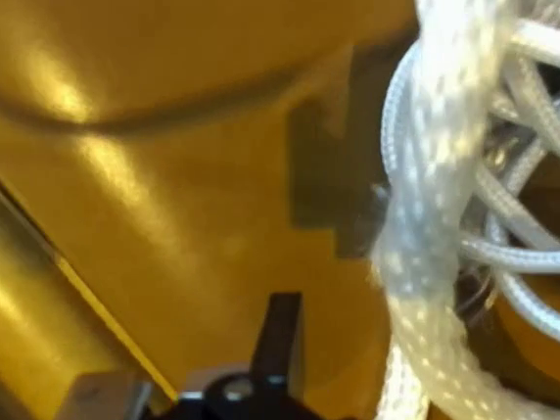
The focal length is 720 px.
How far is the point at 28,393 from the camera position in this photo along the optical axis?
23.9 centimetres

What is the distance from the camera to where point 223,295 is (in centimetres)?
21.9

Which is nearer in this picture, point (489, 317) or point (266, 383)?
point (266, 383)

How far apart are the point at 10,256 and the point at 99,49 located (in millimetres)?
70

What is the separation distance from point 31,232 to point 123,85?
0.055 meters

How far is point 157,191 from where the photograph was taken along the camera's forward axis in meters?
0.209

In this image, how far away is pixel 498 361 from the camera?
0.682 ft

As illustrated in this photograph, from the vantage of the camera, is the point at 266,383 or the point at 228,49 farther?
the point at 228,49

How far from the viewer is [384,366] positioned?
217 millimetres

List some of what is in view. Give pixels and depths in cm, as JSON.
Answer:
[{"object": "chair seat", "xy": [189, 232], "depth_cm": 21.3}]

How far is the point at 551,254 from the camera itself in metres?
0.171

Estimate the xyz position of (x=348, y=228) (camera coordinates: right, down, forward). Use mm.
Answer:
(19, 5, 202)

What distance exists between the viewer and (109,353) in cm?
23.3

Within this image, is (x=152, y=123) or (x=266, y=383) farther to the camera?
(x=152, y=123)

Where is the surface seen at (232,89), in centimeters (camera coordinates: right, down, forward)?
(-1.2, -3.1, 19.3)

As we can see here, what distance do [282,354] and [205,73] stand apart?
0.093 metres

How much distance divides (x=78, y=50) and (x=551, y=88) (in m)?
0.121

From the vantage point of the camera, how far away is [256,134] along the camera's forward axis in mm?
197
